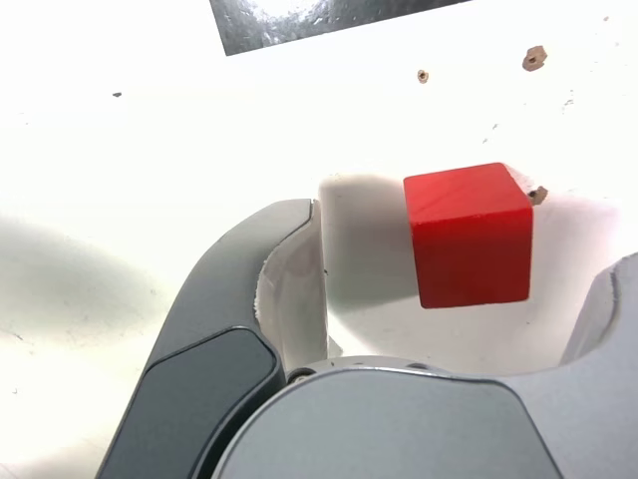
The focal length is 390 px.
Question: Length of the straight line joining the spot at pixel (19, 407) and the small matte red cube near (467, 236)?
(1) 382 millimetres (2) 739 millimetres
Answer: (1)

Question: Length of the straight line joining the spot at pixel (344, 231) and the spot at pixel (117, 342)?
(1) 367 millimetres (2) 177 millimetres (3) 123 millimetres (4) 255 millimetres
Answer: (2)

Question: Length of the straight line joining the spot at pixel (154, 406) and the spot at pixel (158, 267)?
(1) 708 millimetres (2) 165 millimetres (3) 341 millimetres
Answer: (2)

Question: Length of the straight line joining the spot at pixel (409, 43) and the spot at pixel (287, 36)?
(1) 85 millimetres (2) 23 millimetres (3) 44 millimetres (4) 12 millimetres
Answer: (3)

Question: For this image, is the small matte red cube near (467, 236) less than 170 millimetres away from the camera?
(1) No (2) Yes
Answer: (2)

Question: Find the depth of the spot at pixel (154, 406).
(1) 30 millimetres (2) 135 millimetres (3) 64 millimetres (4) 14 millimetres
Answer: (3)

